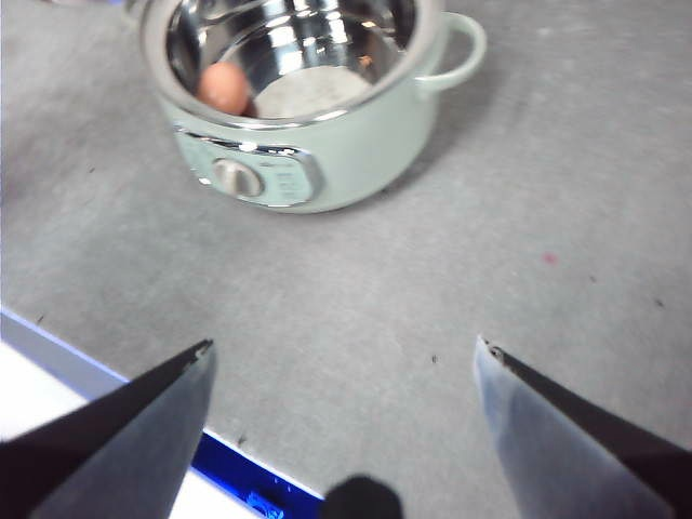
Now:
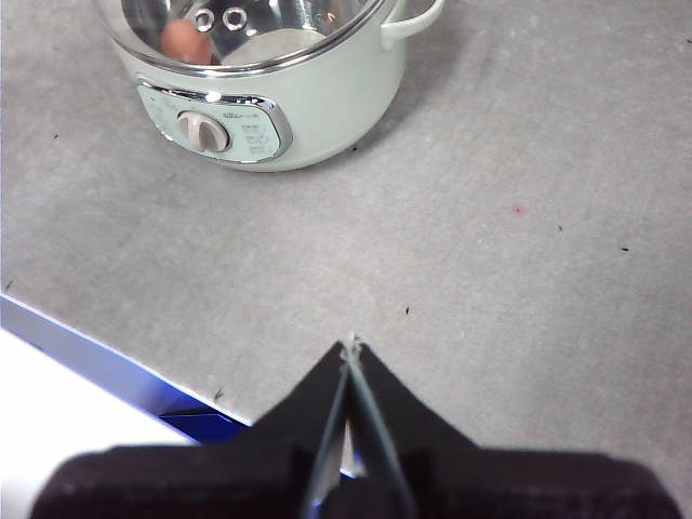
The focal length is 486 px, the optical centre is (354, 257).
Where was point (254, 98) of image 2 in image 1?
[289, 149]
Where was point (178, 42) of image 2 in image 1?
[216, 87]
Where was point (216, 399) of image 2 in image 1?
[240, 444]
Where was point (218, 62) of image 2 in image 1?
[253, 105]
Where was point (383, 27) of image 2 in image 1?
[419, 80]
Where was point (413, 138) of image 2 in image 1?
[443, 182]
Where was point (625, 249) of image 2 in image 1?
[660, 303]
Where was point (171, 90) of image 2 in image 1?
[208, 138]
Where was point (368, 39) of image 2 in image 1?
[403, 93]
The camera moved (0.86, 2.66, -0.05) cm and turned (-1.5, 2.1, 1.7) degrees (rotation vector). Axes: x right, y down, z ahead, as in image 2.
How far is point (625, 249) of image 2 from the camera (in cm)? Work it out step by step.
Match in image 1: (660, 303)
Lens distortion: small
With the camera's turn undone = (660, 303) rotated by (1.5, -2.1, -1.7) degrees = (636, 281)
Parallax in y = 281 - 249 = 32 px
Pixels from centre = 281 - 257 = 24 px
Depth = (focal length × move down - pixels from centre × move ahead) / parallax = (486 × 2.66 - 24 × (-0.05)) / 32 = (1292.76 - (-1.2)) / 32 = 1293.96 / 32 = 40.4 cm
